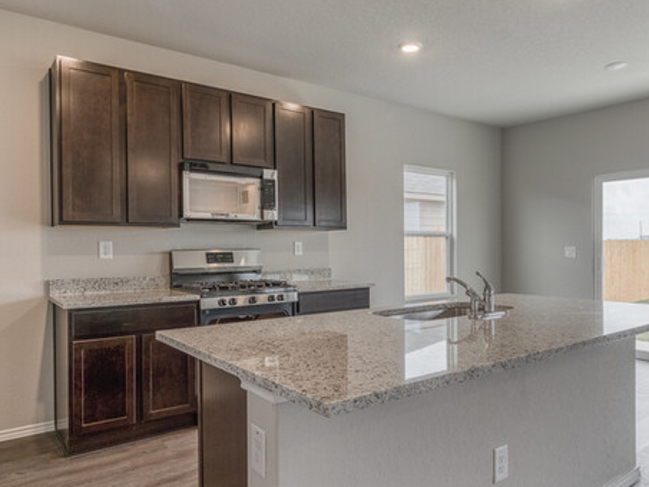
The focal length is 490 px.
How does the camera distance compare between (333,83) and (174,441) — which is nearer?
(174,441)

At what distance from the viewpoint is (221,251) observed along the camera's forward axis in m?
3.88

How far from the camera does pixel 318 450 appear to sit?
127 centimetres

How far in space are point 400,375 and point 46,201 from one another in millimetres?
2967

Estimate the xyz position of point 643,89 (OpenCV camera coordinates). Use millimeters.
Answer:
(3019, -1453, 4554)

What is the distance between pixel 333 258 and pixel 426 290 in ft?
4.68

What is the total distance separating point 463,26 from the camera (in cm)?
330

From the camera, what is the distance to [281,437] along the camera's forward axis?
121cm

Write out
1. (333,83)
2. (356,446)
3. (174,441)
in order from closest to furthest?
(356,446) < (174,441) < (333,83)

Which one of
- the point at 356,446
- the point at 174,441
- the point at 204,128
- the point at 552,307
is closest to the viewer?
the point at 356,446

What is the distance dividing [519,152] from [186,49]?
13.7 feet

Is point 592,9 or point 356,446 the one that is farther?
point 592,9

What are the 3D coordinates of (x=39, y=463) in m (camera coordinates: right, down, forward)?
(-1.56, 1.21, 2.76)

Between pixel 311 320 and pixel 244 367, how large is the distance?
0.80 meters

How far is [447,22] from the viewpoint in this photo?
10.6 feet

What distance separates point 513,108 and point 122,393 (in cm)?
463

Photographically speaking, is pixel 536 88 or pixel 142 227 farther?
pixel 536 88

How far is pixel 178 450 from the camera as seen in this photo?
2869mm

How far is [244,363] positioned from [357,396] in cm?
41

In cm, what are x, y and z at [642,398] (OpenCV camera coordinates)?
(240, 117, 358)

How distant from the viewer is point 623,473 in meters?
2.25

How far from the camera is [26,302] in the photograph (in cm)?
321

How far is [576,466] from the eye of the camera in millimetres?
1984
